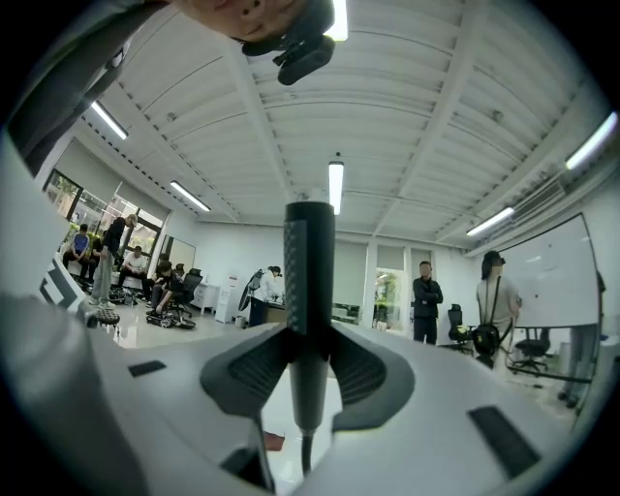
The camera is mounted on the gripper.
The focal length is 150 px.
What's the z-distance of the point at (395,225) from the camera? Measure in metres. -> Roughly 3.14 m from the viewpoint.
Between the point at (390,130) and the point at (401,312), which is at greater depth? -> The point at (401,312), I'd say.
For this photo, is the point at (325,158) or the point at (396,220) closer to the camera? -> The point at (325,158) is nearer.
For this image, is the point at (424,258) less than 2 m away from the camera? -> no
